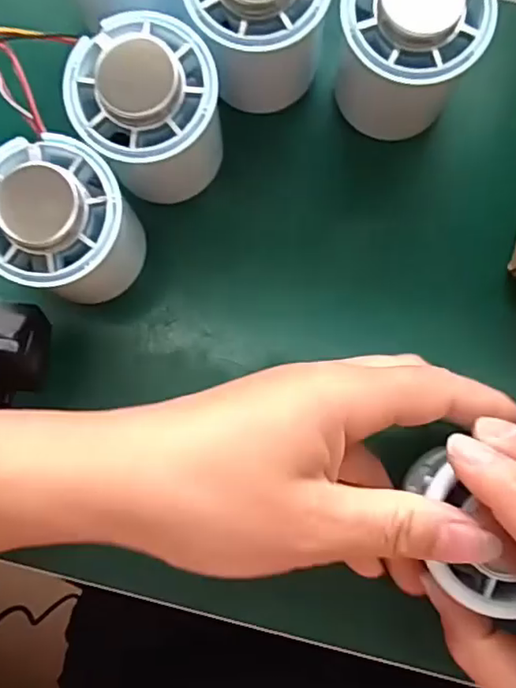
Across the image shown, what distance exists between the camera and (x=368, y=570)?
228mm

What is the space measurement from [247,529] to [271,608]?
0.41 meters

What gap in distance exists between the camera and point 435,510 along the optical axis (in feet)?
0.60

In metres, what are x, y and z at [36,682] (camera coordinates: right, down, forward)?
(-0.215, 0.331, 0.550)

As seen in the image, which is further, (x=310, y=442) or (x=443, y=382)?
(x=443, y=382)

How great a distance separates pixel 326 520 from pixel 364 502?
0.01m

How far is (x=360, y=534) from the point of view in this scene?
174mm

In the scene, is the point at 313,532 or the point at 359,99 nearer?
the point at 313,532

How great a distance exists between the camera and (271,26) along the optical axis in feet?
0.72

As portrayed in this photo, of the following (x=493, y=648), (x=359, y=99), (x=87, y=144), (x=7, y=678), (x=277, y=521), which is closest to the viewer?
(x=277, y=521)

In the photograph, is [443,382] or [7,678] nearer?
[443,382]

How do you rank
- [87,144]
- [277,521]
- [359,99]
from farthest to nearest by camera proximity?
1. [359,99]
2. [87,144]
3. [277,521]

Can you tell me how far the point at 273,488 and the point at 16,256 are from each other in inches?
5.04

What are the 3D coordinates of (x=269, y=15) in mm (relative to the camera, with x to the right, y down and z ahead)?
(4, -119, 219)

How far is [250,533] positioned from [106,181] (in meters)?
0.14

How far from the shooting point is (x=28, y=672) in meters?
0.55

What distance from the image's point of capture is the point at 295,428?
0.17 meters

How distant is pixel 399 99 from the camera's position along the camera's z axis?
262mm

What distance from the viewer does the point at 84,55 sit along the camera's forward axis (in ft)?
0.72

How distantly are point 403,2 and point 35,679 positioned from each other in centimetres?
62.2

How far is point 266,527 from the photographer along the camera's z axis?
6.67 inches

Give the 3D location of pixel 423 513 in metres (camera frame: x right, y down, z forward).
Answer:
(0.053, 0.054, 0.182)

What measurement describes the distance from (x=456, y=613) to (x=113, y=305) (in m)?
0.20
